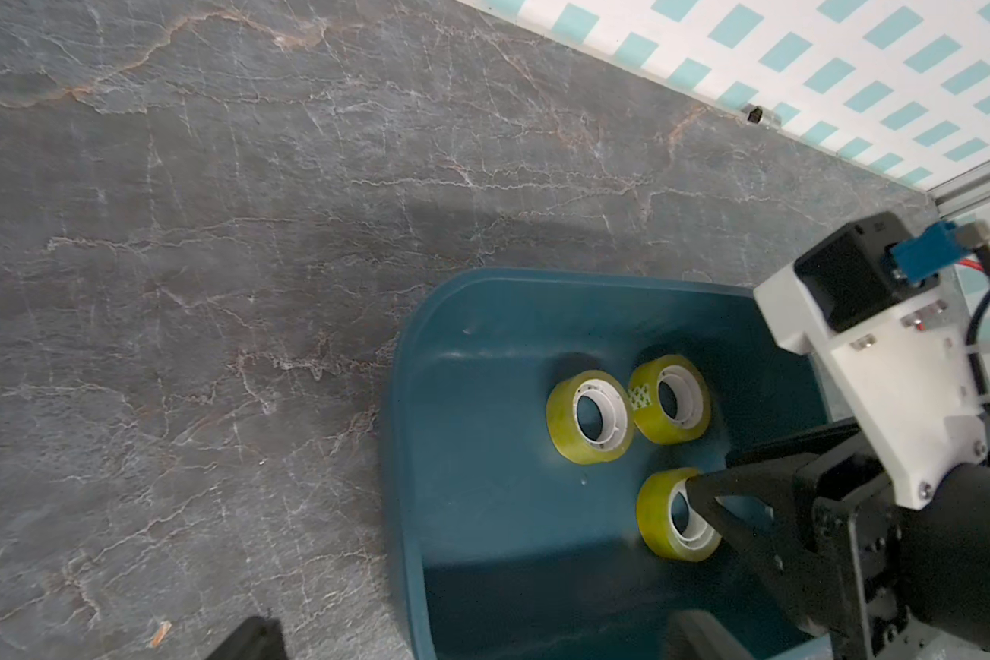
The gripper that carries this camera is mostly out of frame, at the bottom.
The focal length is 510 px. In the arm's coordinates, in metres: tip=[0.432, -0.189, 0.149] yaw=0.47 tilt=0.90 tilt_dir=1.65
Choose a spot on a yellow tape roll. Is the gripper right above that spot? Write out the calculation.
Yellow tape roll: at (686, 545)
Spot straight below the gripper: (326, 597)
Error right in the image ≈ 0.186 m
Error up in the image ≈ 0.019 m
Image right, in the arm's axes = (cos(yaw), sin(yaw)) = (cos(0.47), sin(0.47)) = (0.892, 0.453)
Image up, in the arm's axes = (-sin(yaw), cos(yaw)) = (-0.453, 0.892)
Move = error right × image right + error up × image up = 0.186 × (0.892, 0.453) + 0.019 × (-0.453, 0.892) = (0.157, 0.101) m
Goal = tip + move = (0.432, -0.189) + (0.157, 0.101) = (0.589, -0.088) m
Length of the move = √(0.157² + 0.101²) = 0.187 m
Lined up (within 0.02 m)? 0.187 ≥ 0.02, so no
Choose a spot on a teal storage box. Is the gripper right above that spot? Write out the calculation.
Teal storage box: at (534, 589)
Spot straight below the gripper: (326, 597)
Error right in the image ≈ 0.099 m
Error up in the image ≈ 0.000 m
Image right, in the arm's axes = (cos(yaw), sin(yaw)) = (cos(0.47), sin(0.47)) = (0.892, 0.453)
Image up, in the arm's axes = (-sin(yaw), cos(yaw)) = (-0.453, 0.892)
Move = error right × image right + error up × image up = 0.099 × (0.892, 0.453) + 0.000 × (-0.453, 0.892) = (0.088, 0.045) m
Goal = tip + move = (0.432, -0.189) + (0.088, 0.045) = (0.520, -0.144) m
Length of the move = √(0.088² + 0.045²) = 0.099 m
Lined up (within 0.02 m)? 0.099 ≥ 0.02, so no
